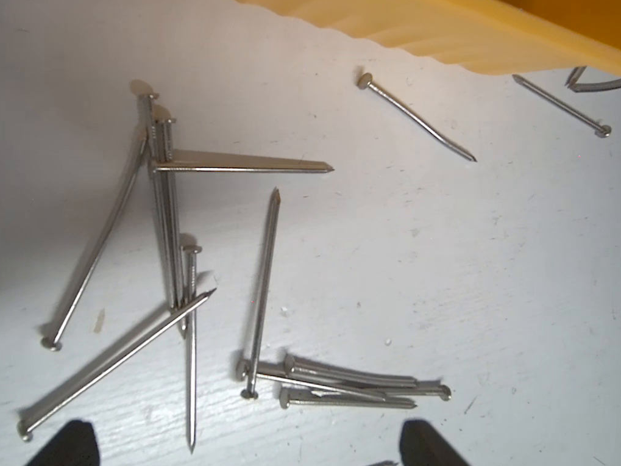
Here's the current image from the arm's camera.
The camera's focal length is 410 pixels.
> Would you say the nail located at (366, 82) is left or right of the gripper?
Right
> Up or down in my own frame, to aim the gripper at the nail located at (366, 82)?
Up
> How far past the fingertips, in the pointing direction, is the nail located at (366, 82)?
Approx. 10.6 centimeters
